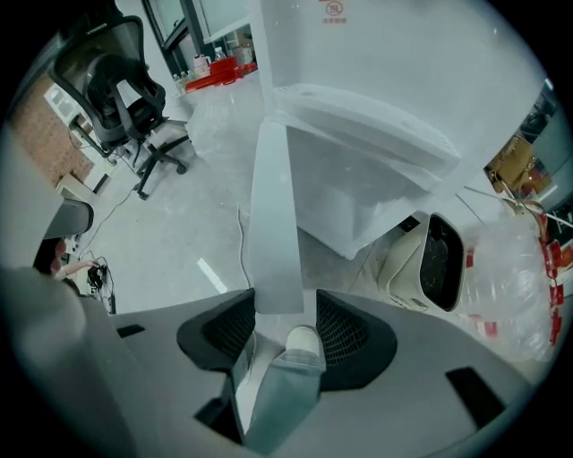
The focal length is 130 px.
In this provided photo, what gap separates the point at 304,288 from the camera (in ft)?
1.440

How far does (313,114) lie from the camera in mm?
126

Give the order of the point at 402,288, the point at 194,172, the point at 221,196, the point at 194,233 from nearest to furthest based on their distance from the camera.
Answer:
the point at 402,288, the point at 194,233, the point at 221,196, the point at 194,172

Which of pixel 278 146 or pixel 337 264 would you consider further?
pixel 337 264

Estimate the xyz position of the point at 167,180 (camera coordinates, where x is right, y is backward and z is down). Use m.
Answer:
(-0.861, -0.763, -0.334)

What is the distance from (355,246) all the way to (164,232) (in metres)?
0.914

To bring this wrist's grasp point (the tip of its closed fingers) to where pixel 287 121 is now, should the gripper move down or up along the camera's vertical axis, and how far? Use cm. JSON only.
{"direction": "up", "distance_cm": 21.0}

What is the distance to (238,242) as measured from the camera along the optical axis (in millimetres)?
529

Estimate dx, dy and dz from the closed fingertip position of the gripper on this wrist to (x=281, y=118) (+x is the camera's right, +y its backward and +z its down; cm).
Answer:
(-0.1, -6.6, -21.6)

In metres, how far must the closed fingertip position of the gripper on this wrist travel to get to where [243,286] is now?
0.420

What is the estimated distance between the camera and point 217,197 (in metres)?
0.639

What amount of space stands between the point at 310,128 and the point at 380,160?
0.100 metres

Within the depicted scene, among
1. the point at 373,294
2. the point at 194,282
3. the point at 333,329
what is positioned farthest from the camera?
the point at 194,282

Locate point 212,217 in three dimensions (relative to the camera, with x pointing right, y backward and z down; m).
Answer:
(-0.350, -0.591, -0.039)

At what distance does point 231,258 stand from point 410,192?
568 millimetres

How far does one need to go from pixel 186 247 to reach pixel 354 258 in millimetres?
720

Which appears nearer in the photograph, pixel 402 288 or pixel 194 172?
pixel 402 288

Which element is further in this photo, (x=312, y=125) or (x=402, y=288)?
(x=402, y=288)

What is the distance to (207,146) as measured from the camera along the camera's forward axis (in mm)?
258

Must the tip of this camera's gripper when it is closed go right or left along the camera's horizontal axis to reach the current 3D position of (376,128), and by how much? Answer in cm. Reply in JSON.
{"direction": "right", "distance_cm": 8.8}

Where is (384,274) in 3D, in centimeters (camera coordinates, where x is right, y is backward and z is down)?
(33.1, -38.3, 16.3)

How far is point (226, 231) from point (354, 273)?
0.536 meters

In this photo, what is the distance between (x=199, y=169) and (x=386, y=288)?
3.676ft

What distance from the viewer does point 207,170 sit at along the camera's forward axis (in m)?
0.741

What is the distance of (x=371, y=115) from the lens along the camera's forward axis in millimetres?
90

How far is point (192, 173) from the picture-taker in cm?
75.1

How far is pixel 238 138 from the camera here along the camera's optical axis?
0.860 feet
